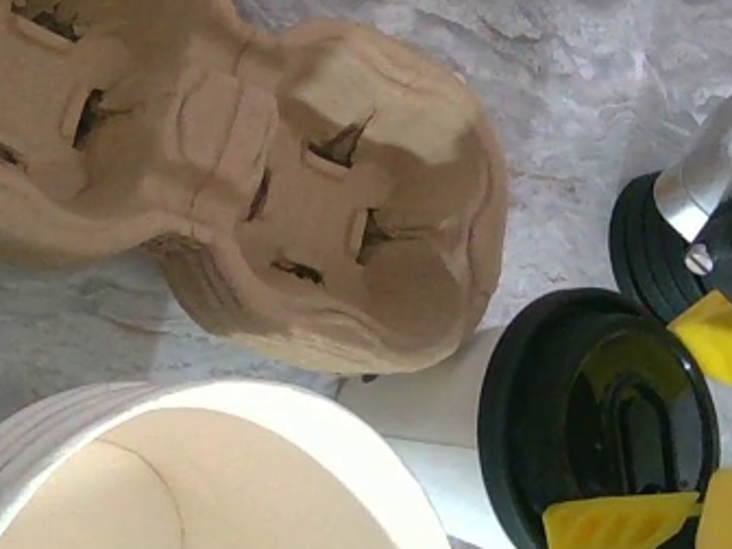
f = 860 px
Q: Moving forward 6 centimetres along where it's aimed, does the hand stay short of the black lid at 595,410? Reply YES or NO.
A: YES
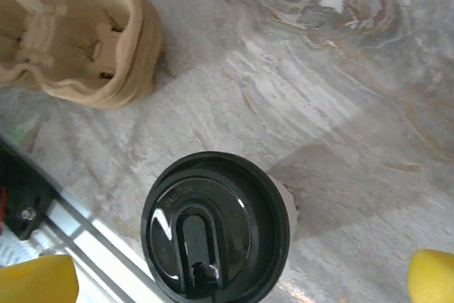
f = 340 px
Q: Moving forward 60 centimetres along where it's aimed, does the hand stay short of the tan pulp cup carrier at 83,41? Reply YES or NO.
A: NO
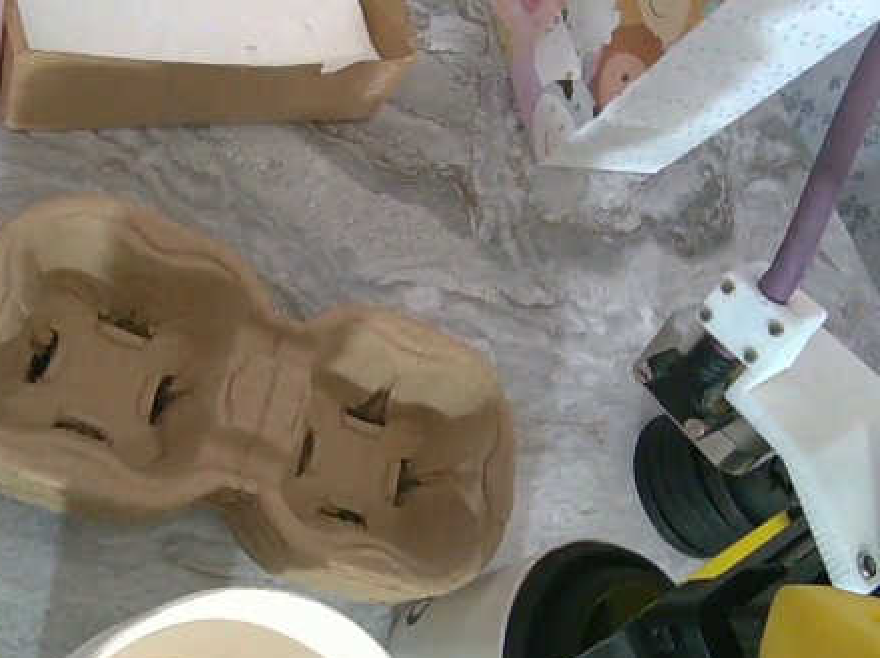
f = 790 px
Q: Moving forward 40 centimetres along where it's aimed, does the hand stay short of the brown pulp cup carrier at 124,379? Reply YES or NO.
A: NO
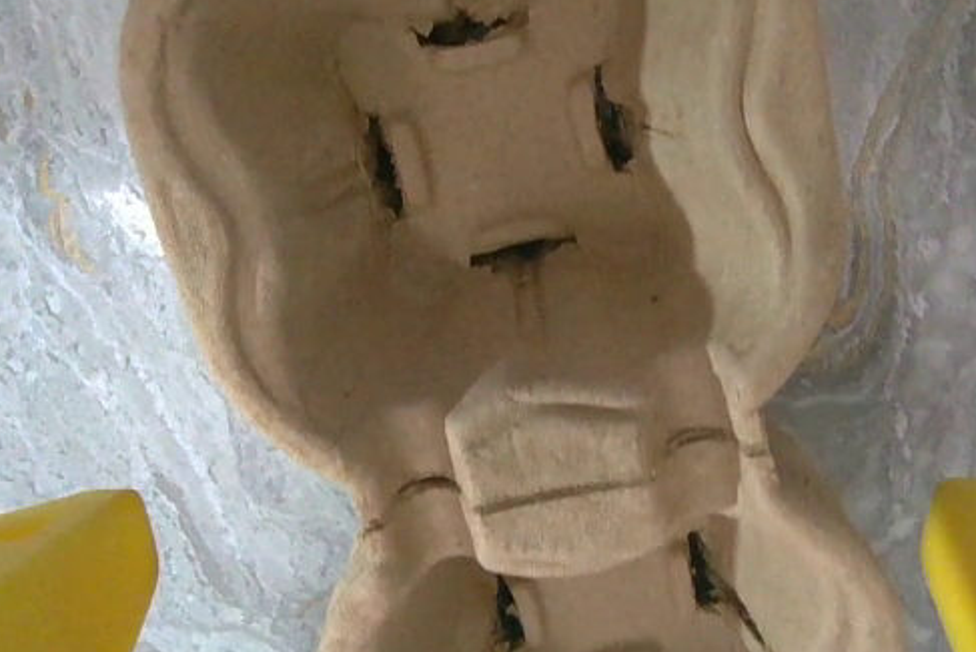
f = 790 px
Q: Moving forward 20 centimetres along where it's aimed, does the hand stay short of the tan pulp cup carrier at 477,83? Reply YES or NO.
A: NO
